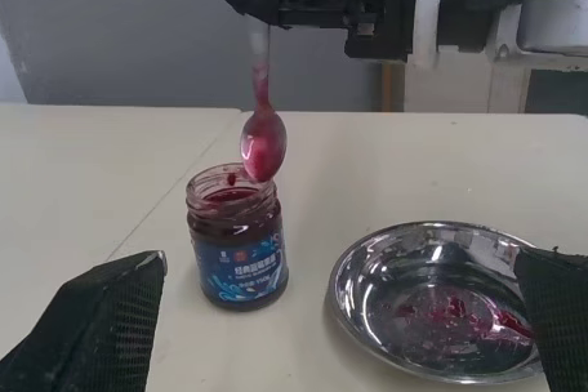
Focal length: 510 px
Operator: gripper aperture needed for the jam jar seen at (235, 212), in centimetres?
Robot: Around 5.1 centimetres, I'd say.
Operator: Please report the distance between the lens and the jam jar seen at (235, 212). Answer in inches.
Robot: Roughly 11.1 inches from the viewpoint.
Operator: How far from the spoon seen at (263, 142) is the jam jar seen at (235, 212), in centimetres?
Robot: Looks like 4.7 centimetres.
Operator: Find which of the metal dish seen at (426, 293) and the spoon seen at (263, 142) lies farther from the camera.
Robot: The more distant is the metal dish.
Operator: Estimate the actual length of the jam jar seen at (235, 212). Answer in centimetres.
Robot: Looks like 9.0 centimetres.
